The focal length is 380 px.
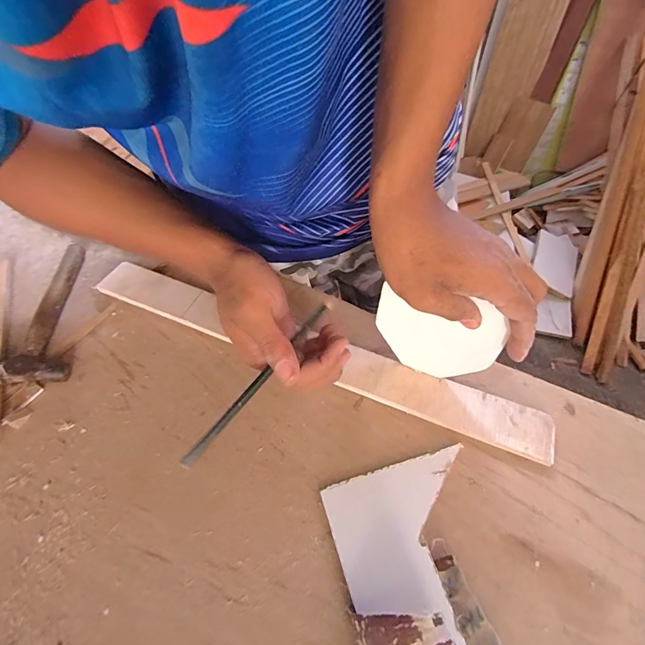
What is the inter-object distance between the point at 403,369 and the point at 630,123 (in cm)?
165.1

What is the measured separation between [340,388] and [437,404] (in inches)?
3.59

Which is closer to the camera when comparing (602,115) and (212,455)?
(212,455)

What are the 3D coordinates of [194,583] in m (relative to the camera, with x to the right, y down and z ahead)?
(-0.092, 0.186, 0.275)

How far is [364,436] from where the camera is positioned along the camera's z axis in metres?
0.347

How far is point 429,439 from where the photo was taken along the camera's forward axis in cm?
34.4

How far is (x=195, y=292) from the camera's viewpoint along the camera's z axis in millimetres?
435

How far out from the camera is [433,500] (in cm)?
30.6

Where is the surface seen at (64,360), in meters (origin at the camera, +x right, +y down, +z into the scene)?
(-0.262, 0.038, 0.389)

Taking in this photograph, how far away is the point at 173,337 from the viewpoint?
0.413 m

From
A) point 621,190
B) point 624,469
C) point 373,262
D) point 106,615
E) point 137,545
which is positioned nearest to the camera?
point 106,615

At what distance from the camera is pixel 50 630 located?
0.256m

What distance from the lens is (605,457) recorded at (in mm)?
337

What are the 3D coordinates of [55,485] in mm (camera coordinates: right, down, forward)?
(-219, 134, 316)

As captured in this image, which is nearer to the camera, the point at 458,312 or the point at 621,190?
the point at 458,312

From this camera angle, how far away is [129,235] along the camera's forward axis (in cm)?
34.3

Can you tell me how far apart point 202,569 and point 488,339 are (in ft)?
0.924

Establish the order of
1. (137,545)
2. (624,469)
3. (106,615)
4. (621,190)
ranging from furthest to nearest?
(621,190)
(624,469)
(137,545)
(106,615)

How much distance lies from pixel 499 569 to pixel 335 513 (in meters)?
0.126

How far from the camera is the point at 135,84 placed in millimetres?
216

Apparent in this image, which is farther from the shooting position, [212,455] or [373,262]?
[373,262]

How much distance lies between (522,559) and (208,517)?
9.50 inches

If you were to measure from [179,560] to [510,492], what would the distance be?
26.5 centimetres
